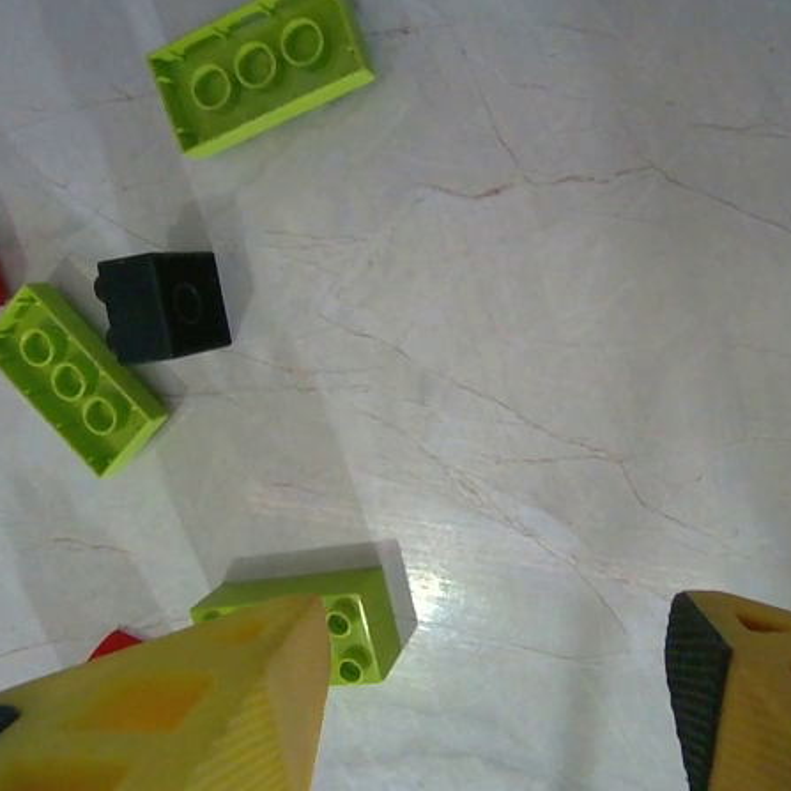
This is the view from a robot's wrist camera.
The range from the camera to the small green brick at <356, 595> is 21.7 cm.
The small green brick at <356, 595> is positioned to the gripper's left.
